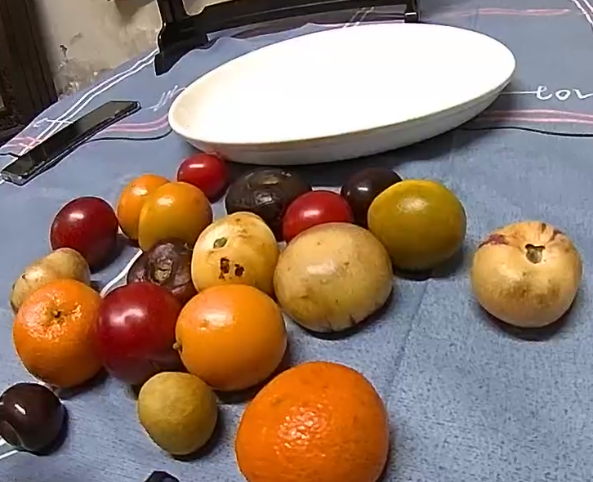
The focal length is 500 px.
1. Under 5 inches from the camera, the surface at 74,412? Format: JSON
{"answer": false}
2. Under 9 inches from the camera, the surface at 247,345? Format: JSON
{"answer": true}
3. Under 130 inches from the camera, the surface at 109,64? Format: JSON
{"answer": true}
4. Under 10 inches from the camera, the surface at 506,443? Format: JSON
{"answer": true}
